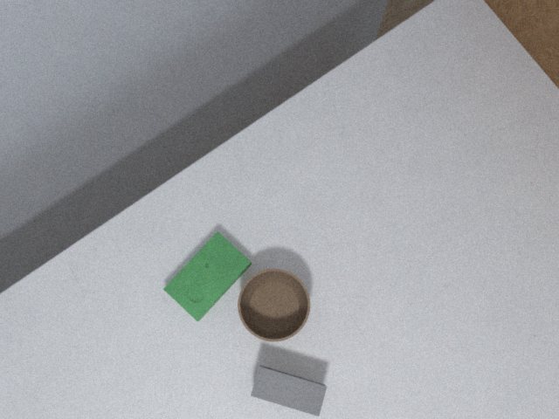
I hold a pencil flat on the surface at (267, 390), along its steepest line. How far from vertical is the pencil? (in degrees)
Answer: 90°
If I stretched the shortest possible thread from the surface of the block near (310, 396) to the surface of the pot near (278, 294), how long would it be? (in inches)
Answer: 1.4in
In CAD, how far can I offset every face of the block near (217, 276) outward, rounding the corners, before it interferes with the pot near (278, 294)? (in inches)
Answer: 0.8in
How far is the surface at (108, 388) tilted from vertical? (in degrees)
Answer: 90°
